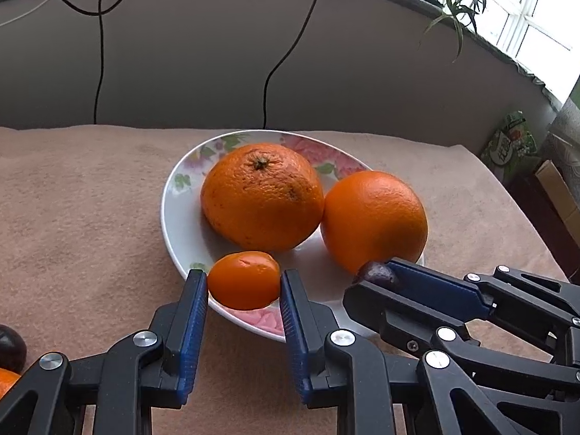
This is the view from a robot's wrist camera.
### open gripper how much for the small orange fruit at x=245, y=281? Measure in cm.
It's about 2.7 cm across.

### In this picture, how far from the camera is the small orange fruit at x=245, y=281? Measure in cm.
It's about 11.2 cm away.

